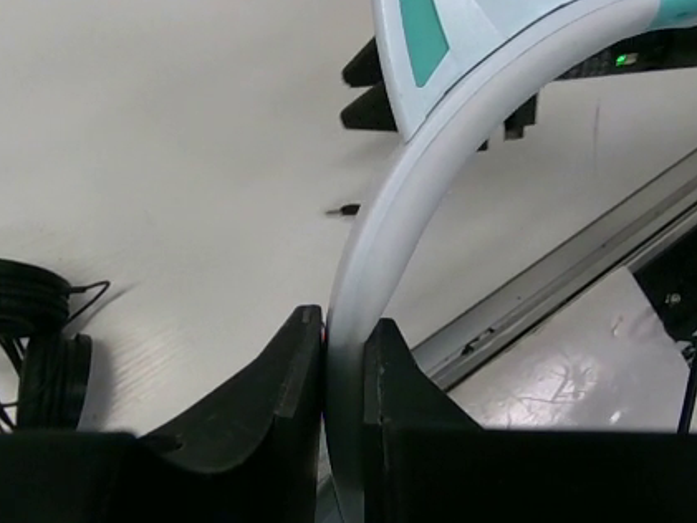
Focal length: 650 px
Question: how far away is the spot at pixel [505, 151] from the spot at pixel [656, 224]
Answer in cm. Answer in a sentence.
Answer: Measured in 3D, the distance from the spot at pixel [656, 224] to the spot at pixel [505, 151] is 15.4 cm.

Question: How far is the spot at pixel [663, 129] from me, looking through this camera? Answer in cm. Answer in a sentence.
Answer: The camera's distance to the spot at pixel [663, 129] comes out to 59.4 cm.

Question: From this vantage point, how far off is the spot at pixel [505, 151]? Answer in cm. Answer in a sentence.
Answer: From where the picture was taken, the spot at pixel [505, 151] is about 55.0 cm away.

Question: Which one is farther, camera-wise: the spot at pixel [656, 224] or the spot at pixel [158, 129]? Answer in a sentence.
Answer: Given the spot at pixel [656, 224] and the spot at pixel [158, 129], the farther one from the lens is the spot at pixel [656, 224].

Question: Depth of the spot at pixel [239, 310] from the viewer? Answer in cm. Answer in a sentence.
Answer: The spot at pixel [239, 310] is at a depth of 47.4 cm.

